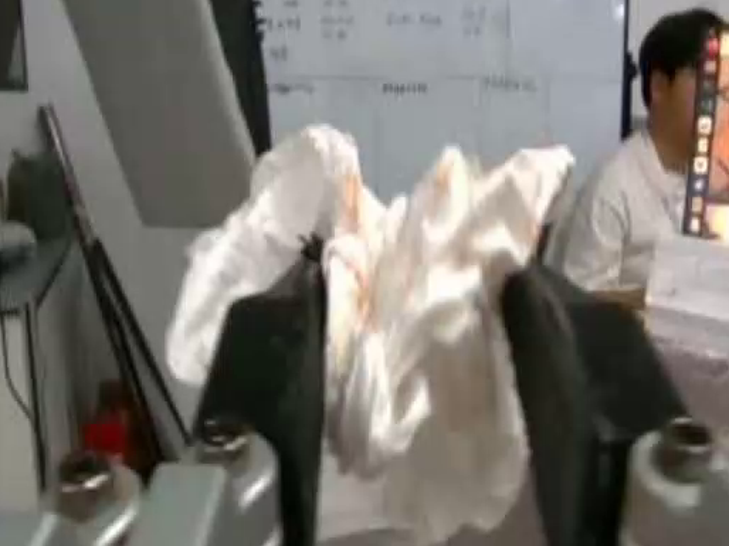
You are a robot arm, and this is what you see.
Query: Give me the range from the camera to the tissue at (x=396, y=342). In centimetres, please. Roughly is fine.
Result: Approx. 13 centimetres
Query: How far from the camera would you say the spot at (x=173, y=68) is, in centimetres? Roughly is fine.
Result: Approx. 156 centimetres
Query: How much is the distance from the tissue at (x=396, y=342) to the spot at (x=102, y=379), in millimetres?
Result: Approx. 3012 millimetres
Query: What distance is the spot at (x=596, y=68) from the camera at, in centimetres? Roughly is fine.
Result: Approx. 321 centimetres
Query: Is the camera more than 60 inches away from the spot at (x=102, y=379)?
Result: Yep
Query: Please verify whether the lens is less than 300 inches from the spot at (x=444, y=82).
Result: Yep
